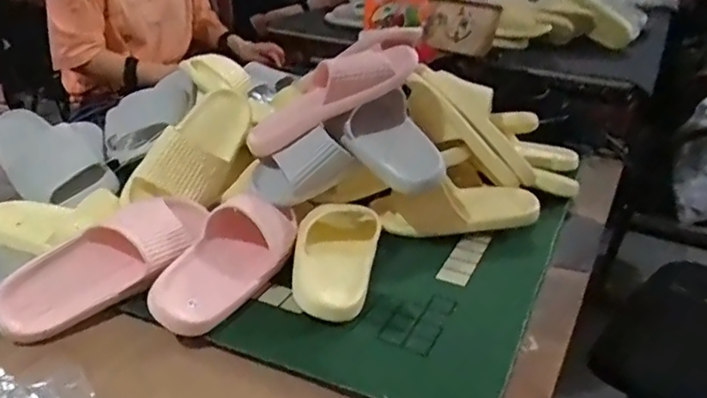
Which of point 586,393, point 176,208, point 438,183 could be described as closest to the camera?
point 176,208

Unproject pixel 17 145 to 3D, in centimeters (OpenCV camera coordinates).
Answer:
(-54.2, -8.6, 96.4)

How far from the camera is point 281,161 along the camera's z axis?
0.837 meters

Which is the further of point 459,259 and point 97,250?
point 459,259

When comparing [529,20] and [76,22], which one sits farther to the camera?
[529,20]

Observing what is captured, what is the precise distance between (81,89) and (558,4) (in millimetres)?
1457

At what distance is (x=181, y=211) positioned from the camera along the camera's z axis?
2.512 feet

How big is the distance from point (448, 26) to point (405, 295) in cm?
94.7

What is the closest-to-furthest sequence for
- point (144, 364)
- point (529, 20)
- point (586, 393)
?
point (144, 364), point (586, 393), point (529, 20)

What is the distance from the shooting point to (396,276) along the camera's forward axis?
2.535ft

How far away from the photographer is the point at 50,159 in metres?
0.933

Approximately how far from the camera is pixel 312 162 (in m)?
0.812

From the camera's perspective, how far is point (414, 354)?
0.649 meters

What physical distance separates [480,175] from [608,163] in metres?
0.429

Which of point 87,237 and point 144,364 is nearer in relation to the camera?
point 144,364

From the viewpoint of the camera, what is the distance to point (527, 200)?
3.170 ft

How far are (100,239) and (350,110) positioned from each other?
1.196 feet

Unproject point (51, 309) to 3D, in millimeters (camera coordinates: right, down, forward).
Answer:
(-338, 124, 670)

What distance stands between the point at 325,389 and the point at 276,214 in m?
0.263

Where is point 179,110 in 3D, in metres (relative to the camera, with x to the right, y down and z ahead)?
(-0.303, -0.155, 1.041)

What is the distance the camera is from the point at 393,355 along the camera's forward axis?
2.160ft

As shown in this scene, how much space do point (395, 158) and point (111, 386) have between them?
504 millimetres

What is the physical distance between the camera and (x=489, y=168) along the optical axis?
99.6cm
